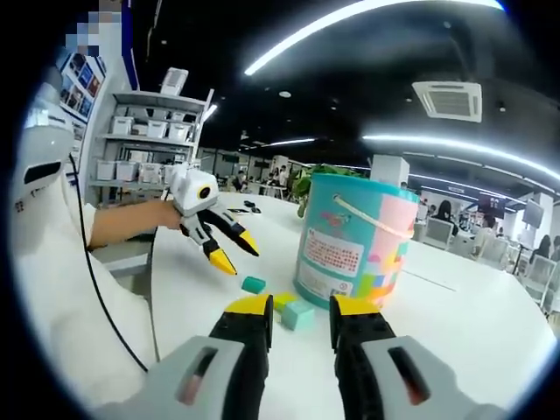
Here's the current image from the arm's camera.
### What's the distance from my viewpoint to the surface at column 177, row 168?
25.1 cm

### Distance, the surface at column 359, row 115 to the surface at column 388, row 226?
391.4 cm

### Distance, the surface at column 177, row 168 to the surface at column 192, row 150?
222.4 cm

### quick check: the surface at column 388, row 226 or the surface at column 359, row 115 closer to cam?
the surface at column 388, row 226

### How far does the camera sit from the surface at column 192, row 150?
202.0 cm

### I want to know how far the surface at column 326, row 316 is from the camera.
24.2 cm

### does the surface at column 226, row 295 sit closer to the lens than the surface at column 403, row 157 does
yes

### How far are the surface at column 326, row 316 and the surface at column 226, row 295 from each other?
15.6 cm

